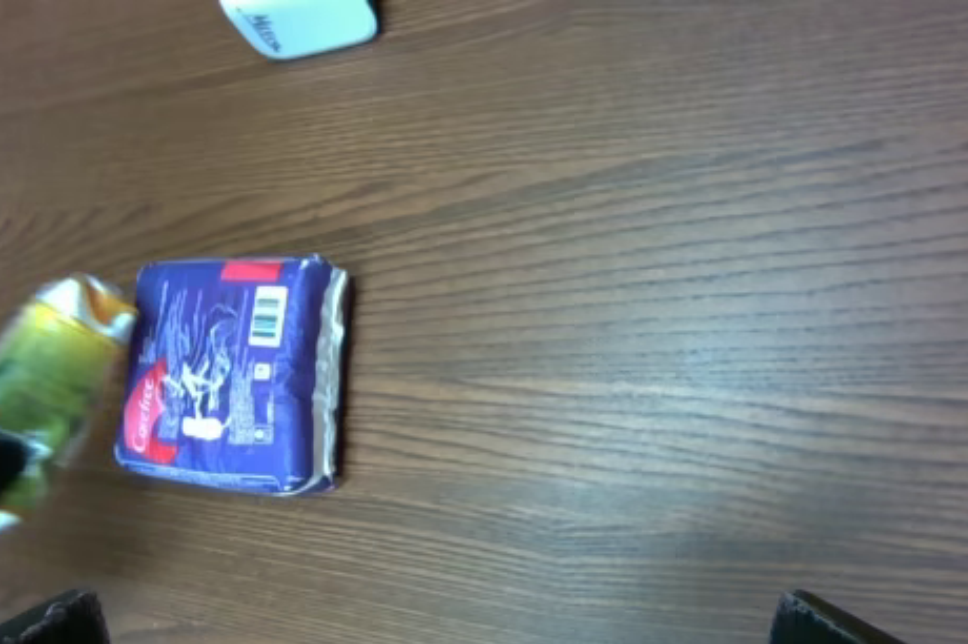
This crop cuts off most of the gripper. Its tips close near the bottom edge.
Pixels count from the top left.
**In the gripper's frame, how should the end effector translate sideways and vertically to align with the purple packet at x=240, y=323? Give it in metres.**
0.108 metres to the left, then 0.058 metres down

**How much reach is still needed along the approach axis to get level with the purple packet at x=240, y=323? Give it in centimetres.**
28.0 centimetres

